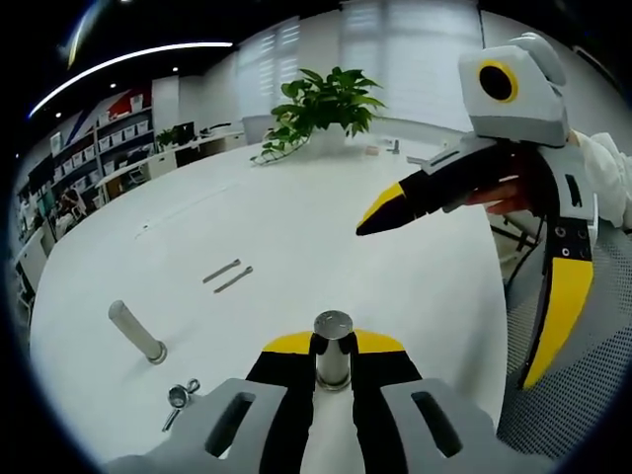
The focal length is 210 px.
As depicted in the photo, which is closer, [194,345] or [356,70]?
[194,345]

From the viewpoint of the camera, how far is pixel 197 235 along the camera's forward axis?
0.286m

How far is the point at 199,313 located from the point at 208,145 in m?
3.717

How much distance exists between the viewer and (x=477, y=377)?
0.113 metres

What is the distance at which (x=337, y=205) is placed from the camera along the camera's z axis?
0.371 m

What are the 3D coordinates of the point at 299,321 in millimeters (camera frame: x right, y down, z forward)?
(-26, 71, 174)

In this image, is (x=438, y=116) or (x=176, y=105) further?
(x=176, y=105)

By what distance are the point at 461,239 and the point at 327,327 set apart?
0.939 ft

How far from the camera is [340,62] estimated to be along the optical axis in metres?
1.938

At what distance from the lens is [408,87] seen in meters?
1.706

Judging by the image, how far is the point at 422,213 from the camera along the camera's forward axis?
0.472ft

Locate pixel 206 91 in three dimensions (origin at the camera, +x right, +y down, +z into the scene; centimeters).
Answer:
(-309.6, -380.9, 359.4)

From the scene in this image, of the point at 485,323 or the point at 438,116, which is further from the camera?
the point at 438,116

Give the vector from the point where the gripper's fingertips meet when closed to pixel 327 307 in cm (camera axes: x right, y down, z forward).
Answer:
(-0.5, 0.3, 7.2)

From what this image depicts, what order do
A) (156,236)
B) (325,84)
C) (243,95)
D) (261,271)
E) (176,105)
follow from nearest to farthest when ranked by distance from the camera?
1. (261,271)
2. (156,236)
3. (325,84)
4. (243,95)
5. (176,105)

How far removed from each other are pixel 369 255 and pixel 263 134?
1.626 meters

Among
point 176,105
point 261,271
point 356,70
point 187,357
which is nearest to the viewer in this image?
point 187,357

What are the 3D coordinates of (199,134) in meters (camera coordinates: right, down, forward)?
(-2.352, -1.945, 2.918)

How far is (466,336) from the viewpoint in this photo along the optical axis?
0.492ft

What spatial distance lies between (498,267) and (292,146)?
0.715 metres

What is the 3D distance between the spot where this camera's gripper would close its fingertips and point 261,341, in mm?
76

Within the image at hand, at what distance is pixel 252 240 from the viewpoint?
27.6 cm

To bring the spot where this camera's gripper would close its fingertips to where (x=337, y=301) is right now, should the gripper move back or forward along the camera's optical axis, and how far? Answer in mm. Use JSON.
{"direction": "forward", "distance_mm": 77}

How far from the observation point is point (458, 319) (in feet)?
0.549

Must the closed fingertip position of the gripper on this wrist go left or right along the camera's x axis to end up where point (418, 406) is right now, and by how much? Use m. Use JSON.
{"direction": "right", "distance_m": 0.026}

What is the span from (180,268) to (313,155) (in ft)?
2.165

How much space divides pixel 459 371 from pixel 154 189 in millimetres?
885
